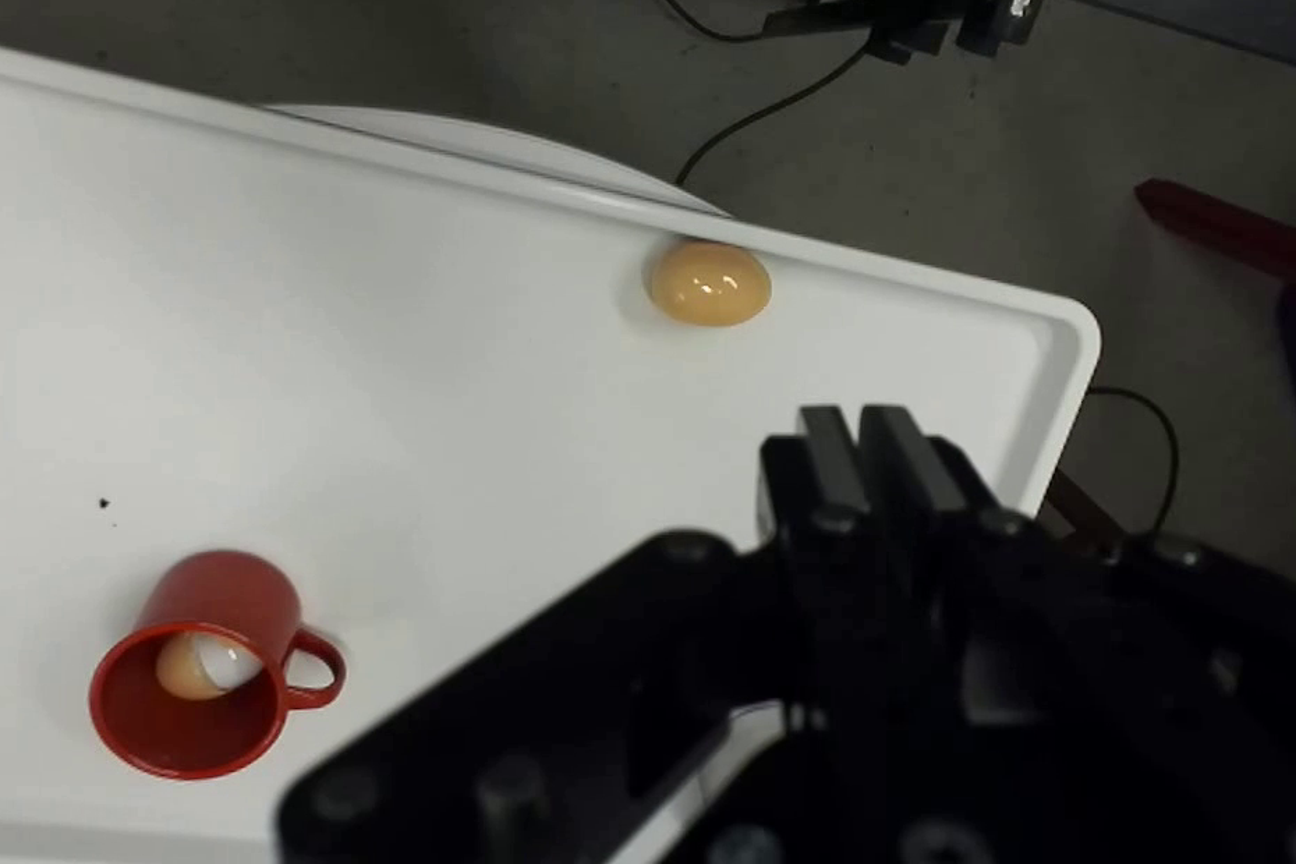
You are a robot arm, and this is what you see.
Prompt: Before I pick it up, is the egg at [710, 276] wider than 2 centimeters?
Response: Yes

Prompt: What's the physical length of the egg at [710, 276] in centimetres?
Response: 6.5 centimeters

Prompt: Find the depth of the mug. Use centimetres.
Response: 54.9 centimeters

